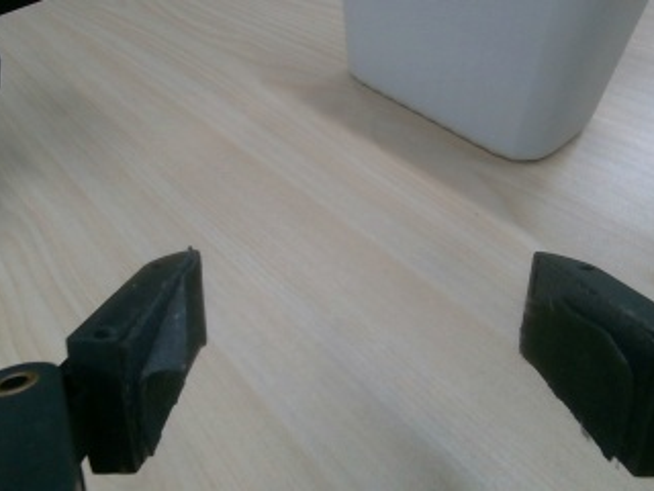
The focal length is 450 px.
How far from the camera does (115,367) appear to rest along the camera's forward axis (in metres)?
0.063

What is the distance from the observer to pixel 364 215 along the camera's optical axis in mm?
213

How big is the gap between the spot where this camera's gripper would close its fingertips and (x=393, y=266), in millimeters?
84

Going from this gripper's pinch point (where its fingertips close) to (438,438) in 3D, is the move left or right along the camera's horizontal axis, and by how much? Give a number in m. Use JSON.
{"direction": "right", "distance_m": 0.030}

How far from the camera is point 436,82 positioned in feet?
0.751

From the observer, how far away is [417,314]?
179 mm

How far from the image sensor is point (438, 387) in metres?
0.160

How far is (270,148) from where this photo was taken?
25.0 cm

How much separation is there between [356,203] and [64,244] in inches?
5.74

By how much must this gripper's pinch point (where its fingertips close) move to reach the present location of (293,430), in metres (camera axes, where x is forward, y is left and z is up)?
(0.042, 0.019, -0.058)

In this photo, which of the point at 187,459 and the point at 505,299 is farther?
the point at 505,299

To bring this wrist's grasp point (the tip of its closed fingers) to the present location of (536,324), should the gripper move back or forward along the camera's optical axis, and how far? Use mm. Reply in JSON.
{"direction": "back", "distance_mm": 21}

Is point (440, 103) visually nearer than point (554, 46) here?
No

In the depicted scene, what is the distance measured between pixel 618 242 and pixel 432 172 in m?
0.088

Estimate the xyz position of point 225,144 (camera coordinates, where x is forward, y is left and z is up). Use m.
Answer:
(0.255, 0.058, 0.058)

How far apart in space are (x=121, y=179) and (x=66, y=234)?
4.2 cm

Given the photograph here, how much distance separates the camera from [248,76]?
29.8 centimetres

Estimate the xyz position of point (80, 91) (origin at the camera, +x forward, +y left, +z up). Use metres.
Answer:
(0.304, 0.171, 0.107)

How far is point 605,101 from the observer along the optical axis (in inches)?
10.02

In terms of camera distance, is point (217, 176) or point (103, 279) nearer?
point (103, 279)

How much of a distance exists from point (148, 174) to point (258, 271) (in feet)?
0.318

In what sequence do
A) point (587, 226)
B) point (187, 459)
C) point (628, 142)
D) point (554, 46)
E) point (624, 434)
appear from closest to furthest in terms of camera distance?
point (624, 434) → point (187, 459) → point (554, 46) → point (587, 226) → point (628, 142)

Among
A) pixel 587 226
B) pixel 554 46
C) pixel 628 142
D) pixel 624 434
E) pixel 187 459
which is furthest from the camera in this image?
pixel 628 142

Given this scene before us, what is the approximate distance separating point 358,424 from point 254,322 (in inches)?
2.29

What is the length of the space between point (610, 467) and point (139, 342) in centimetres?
14.9

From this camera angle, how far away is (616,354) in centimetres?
7.2

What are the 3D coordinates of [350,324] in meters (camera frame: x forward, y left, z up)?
(0.179, -0.009, -0.032)
